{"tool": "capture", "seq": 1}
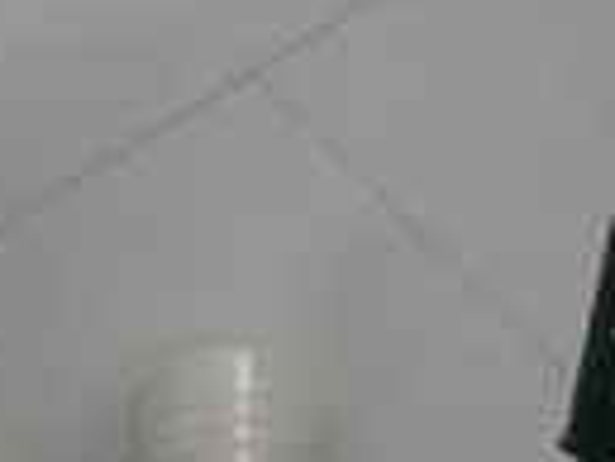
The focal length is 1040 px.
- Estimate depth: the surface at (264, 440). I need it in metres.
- 0.113 m.
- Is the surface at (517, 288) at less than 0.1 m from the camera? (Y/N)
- N.
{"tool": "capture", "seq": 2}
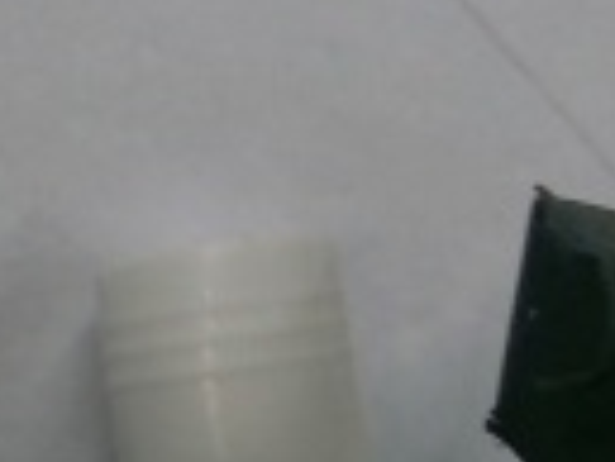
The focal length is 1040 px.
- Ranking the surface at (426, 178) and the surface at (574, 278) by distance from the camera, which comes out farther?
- The surface at (426, 178).
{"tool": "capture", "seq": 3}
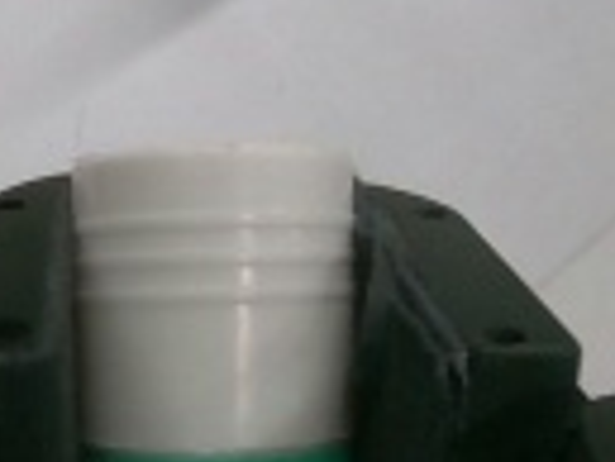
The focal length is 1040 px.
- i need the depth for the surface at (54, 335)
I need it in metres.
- 0.080 m.
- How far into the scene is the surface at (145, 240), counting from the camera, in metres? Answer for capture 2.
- 0.120 m.
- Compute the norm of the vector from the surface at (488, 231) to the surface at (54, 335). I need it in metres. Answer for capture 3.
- 0.182 m.
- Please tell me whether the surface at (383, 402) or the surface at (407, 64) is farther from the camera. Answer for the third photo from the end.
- The surface at (407, 64).
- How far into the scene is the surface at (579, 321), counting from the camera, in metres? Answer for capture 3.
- 0.243 m.
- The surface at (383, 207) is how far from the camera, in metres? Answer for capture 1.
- 0.164 m.
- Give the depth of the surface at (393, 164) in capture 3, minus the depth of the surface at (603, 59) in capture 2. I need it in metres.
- 0.123 m.
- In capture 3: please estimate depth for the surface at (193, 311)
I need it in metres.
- 0.093 m.
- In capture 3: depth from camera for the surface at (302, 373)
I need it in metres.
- 0.095 m.
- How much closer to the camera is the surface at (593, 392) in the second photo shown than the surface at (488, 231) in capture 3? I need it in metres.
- 0.159 m.
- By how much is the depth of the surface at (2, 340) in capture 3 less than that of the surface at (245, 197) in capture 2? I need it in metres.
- 0.044 m.
